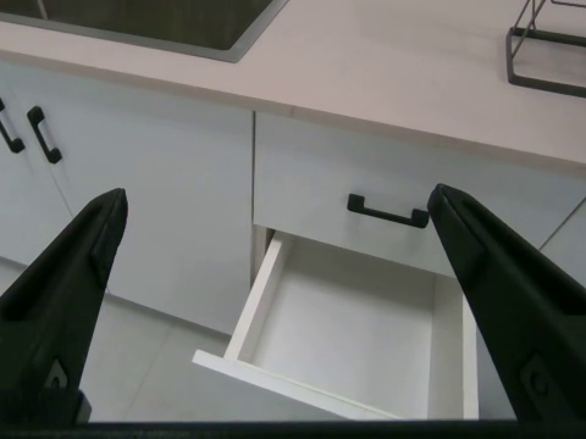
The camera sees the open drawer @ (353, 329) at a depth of 28.2 inches.
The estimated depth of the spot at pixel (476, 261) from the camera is 4.3 inches.
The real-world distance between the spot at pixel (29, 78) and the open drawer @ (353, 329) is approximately 25.6 inches.
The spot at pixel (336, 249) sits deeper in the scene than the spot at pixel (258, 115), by 13.1 inches.
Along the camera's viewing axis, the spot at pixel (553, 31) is 26.5 inches out.
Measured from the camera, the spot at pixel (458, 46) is 23.4 inches away.
